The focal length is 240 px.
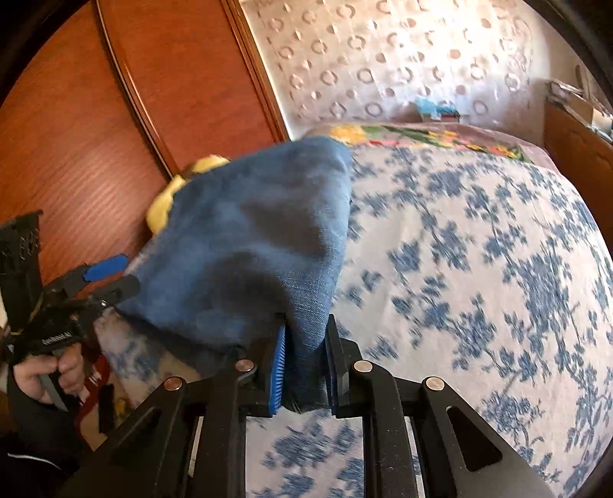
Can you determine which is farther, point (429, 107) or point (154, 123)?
point (429, 107)

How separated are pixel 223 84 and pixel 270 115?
379mm

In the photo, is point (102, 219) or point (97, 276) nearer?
point (97, 276)

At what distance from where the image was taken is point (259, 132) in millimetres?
1183

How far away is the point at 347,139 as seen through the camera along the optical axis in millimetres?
1164

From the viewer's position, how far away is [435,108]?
4.550ft

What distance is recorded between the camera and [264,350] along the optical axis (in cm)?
8.5

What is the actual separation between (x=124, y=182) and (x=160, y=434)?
2.889ft

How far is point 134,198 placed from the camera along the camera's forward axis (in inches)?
26.98

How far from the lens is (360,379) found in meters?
0.07

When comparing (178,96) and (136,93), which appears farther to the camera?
(178,96)

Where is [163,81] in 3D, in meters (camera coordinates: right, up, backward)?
(-0.539, 0.706, -0.634)

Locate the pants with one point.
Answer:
(249,244)

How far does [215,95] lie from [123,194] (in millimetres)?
616

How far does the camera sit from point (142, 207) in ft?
2.37

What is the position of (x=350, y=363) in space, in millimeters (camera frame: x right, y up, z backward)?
(16, -35, -81)

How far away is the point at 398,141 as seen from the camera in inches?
41.26

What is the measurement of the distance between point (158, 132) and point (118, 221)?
1.176 ft
